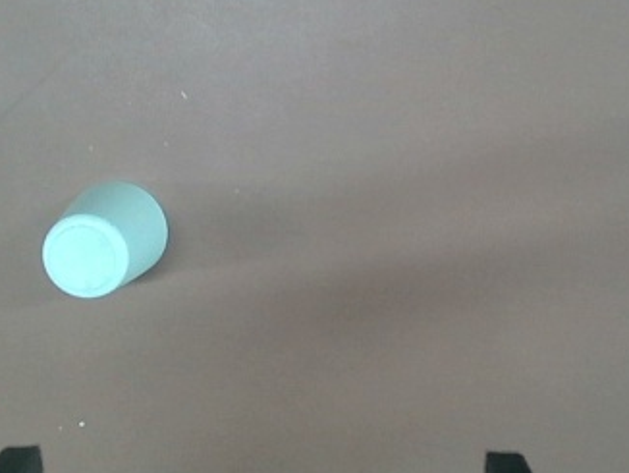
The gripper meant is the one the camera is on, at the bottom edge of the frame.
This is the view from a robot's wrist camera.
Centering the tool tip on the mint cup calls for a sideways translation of 12.2 centimetres to the left.
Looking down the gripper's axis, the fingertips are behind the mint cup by 31.7 centimetres.
